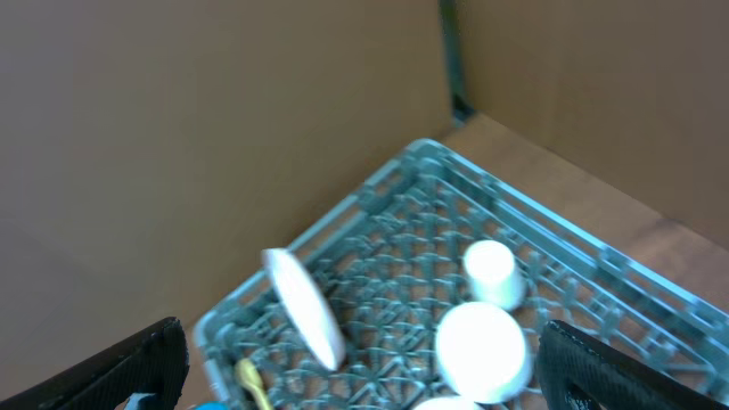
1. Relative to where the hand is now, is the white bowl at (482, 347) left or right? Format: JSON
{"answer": "right"}
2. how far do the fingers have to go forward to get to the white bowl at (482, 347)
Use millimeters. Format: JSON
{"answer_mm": 251}
